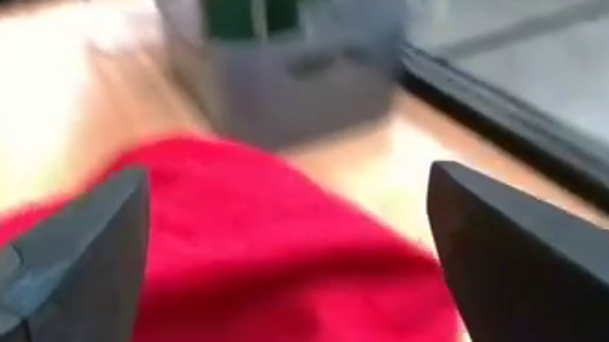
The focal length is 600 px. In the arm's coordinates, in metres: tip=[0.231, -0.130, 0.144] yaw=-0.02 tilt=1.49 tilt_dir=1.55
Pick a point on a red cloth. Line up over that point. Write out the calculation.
Red cloth: at (202, 239)
Where the gripper would land: below the image
Offset right in the image ≈ -0.030 m
Offset up in the image ≈ 0.113 m
Image right, in the arm's axes = (cos(yaw), sin(yaw)) = (cos(-0.02), sin(-0.02)) = (1.000, -0.020)
Image up, in the arm's axes = (-sin(yaw), cos(yaw)) = (0.020, 1.000)
Move = offset right × image right + offset up × image up = -0.030 × (1.000, -0.020) + 0.113 × (0.020, 1.000) = (-0.028, 0.114) m
Goal = tip + move = (0.231, -0.130) + (-0.028, 0.114) = (0.203, -0.016) m
Distance to move = √((-0.028)² + 0.114²) = 0.117 m
Lined up before moving (within 0.02 m)? 0.117 ≥ 0.02, so no
